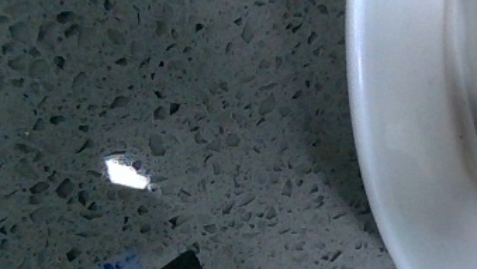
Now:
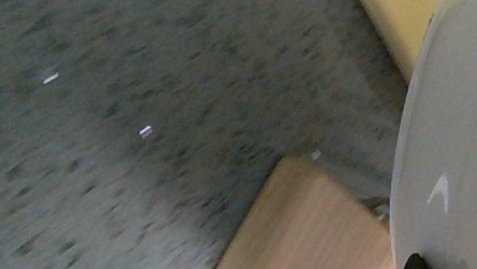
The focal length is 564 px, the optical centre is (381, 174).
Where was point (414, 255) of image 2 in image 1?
on the gripper
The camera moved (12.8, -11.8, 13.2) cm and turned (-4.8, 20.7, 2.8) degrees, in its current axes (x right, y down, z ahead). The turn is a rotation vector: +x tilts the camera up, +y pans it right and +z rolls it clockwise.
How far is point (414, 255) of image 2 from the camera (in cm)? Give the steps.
Same point in image 1: it moves with the camera, so can't triangulate
Depth ~ 9.5 cm
